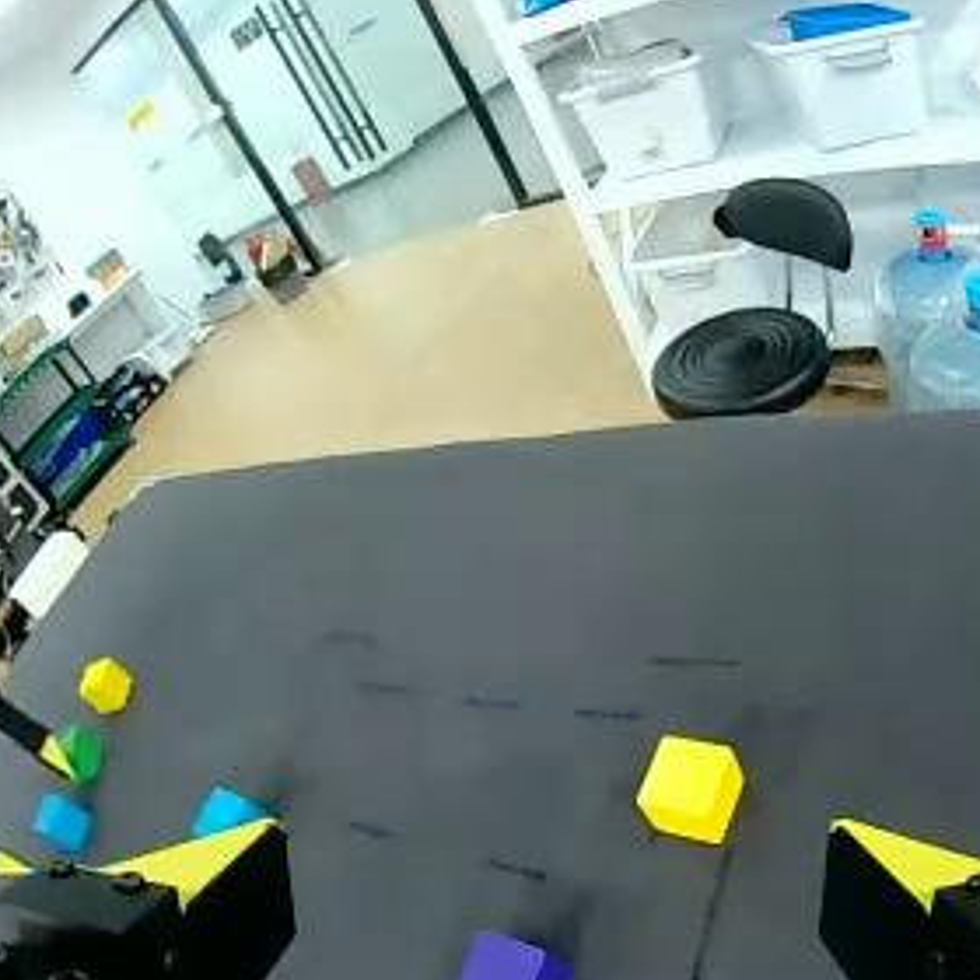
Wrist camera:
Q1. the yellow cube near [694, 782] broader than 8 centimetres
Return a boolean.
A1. False

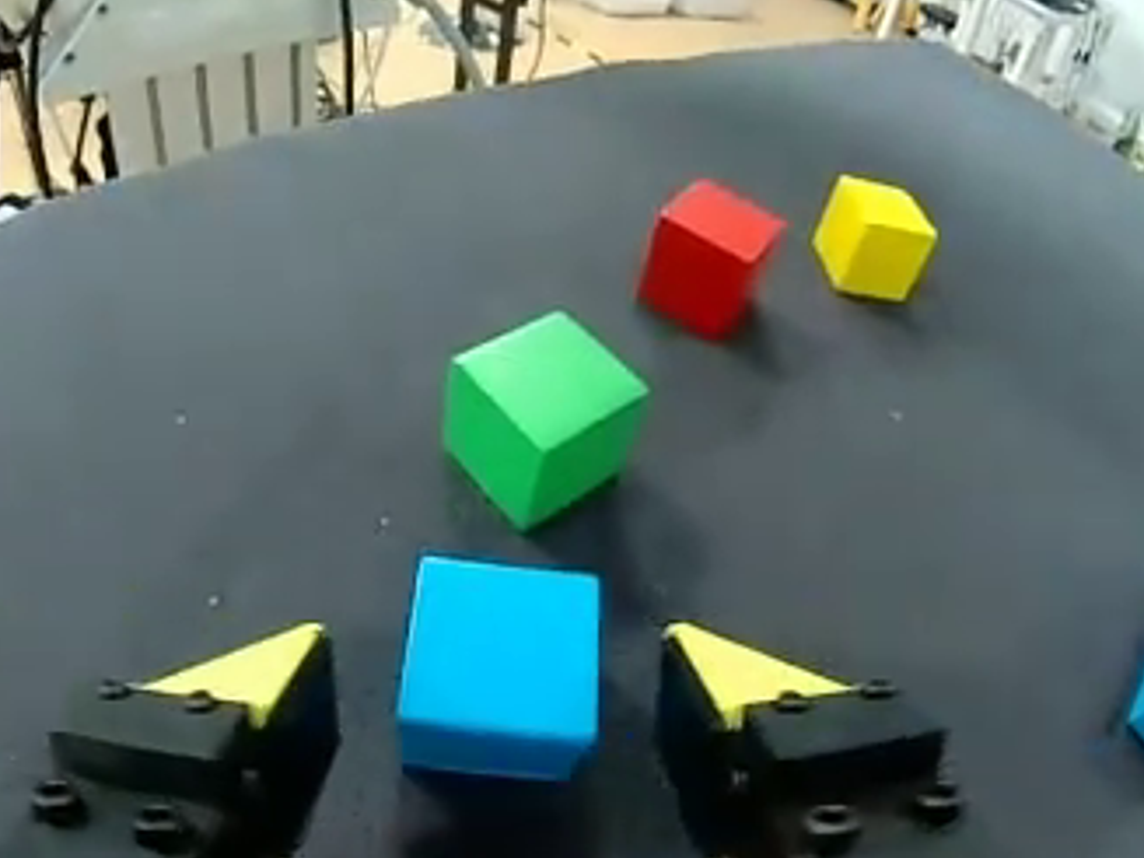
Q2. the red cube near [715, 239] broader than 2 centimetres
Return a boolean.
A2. True

